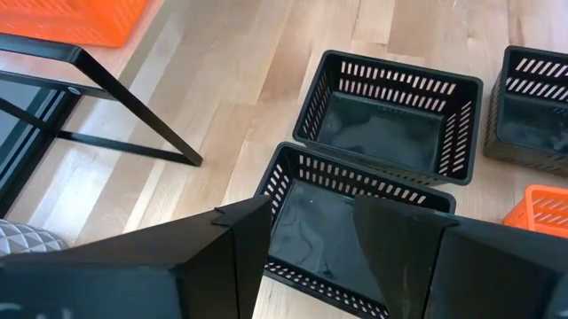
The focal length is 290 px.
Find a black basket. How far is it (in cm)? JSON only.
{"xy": [312, 182], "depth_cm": 30.9}
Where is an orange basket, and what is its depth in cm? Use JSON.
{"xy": [95, 22], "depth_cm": 18.5}
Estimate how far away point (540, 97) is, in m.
0.313
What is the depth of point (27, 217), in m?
0.329
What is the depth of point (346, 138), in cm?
32.9
